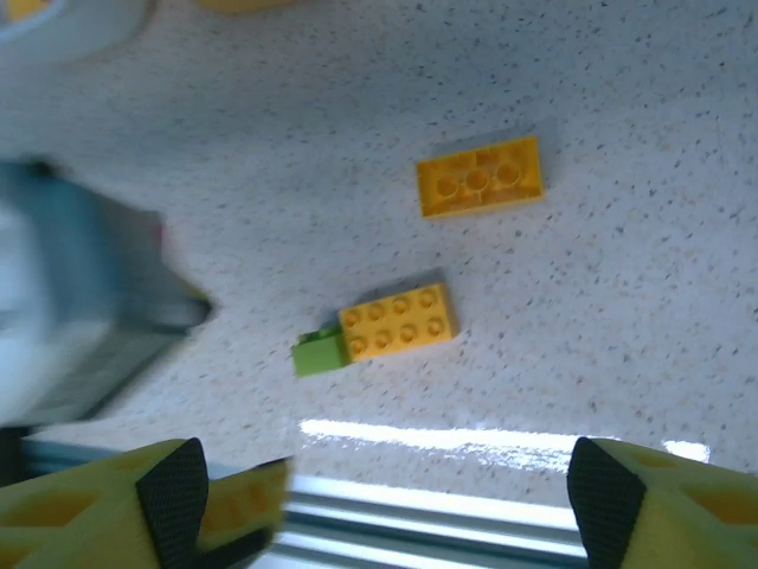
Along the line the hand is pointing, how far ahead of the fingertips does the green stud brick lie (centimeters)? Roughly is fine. approx. 16 centimeters
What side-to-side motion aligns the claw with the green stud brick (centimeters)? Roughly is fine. 4 centimeters left
